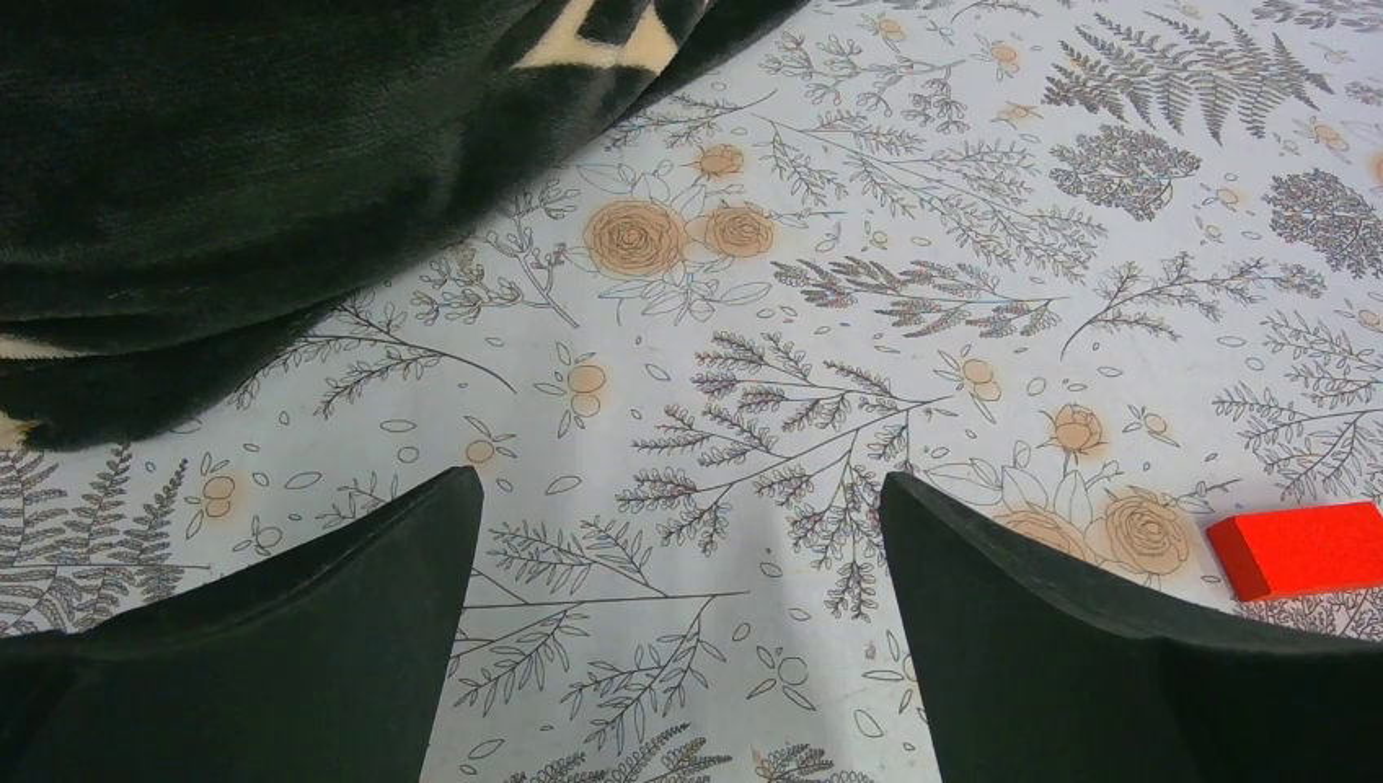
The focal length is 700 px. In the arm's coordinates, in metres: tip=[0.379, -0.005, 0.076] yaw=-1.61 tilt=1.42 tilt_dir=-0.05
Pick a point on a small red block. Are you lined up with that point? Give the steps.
Small red block: pixel (1303, 550)
Where the gripper would land if it went straight down: (671, 581)
Gap right in the picture ~ 0.191 m
Gap up in the picture ~ 0.010 m
Picture right, in the arm's axes = (cos(yaw), sin(yaw)) = (cos(-1.61), sin(-1.61)) = (-0.039, -0.999)
Picture up, in the arm's axes = (-sin(yaw), cos(yaw)) = (0.999, -0.039)
Move = gap right * picture right + gap up * picture up = 0.191 * (-0.039, -0.999) + 0.010 * (0.999, -0.039) = (0.003, -0.191) m
New position = tip + move = (0.379, -0.005) + (0.003, -0.191) = (0.382, -0.196) m
Distance to move = sqrt(0.003**2 + (-0.191)**2) = 0.191 m
Lined up (within 0.02 m)? 0.191 >= 0.02, so no
